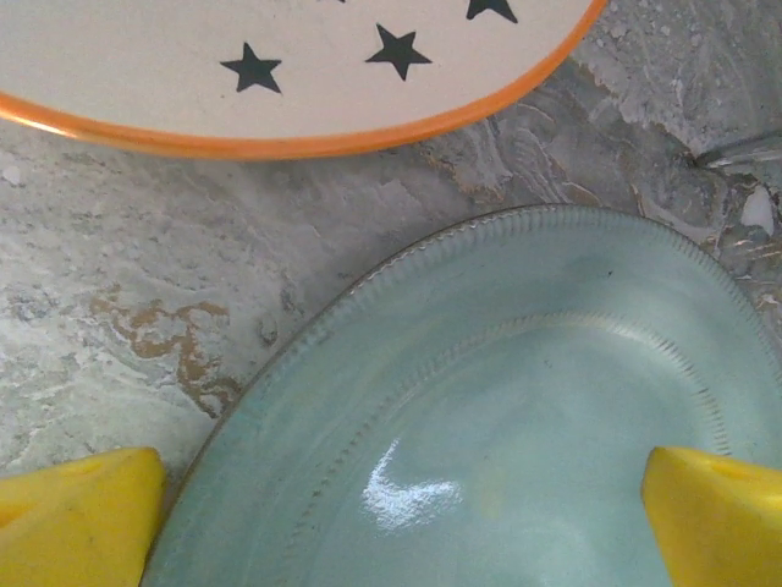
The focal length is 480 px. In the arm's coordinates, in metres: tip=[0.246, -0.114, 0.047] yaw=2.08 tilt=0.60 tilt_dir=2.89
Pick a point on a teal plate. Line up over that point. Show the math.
Teal plate: at (455, 431)
Where the gripper would land: (364, 440)
Gap right in the image ≈ 0.025 m
Gap up in the image ≈ -0.001 m
Image right, in the arm's axes = (cos(yaw), sin(yaw)) = (cos(2.08), sin(2.08)) = (-0.487, 0.873)
Image up, in the arm's axes = (-sin(yaw), cos(yaw)) = (-0.873, -0.487)
Move = gap right × image right + gap up × image up = 0.025 × (-0.487, 0.873) + (-0.001) × (-0.873, -0.487) = (-0.011, 0.022) m
Goal = tip + move = (0.246, -0.114) + (-0.011, 0.022) = (0.235, -0.092) m
Length of the move = √((-0.011)² + 0.022²) = 0.025 m
Lined up before moving (within 0.02 m)? 0.025 ≥ 0.02, so no
